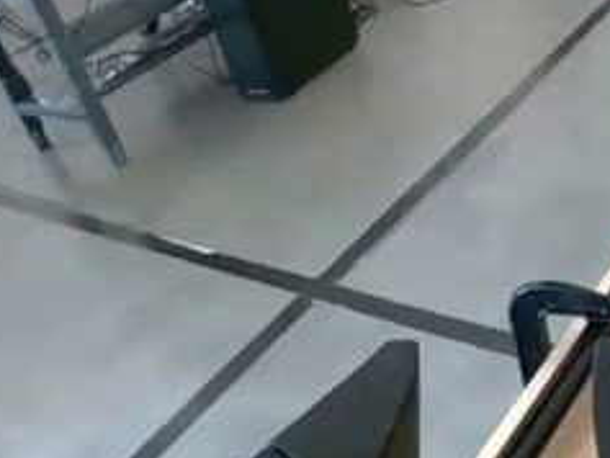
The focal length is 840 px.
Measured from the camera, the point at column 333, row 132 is 10.9 ft away.
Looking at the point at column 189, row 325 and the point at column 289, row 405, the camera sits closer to the point at column 289, row 405.
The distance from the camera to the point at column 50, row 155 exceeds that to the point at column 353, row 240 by 4.4 ft.
